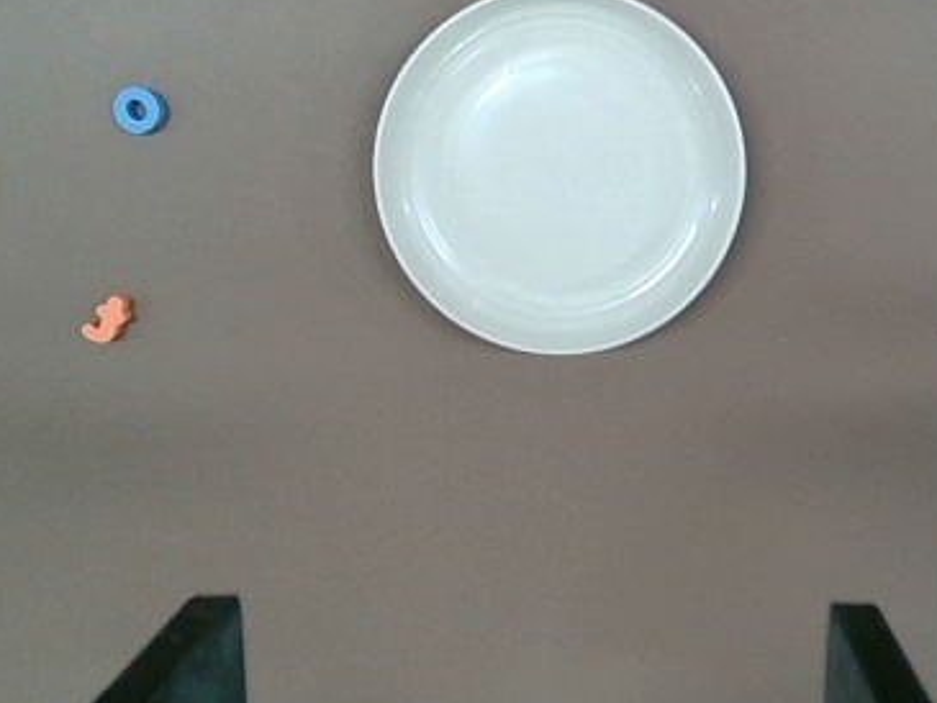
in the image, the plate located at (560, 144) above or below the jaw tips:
above
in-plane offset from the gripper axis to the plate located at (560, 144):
1.2 cm left, then 8.0 cm up
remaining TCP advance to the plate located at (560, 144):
39.5 cm
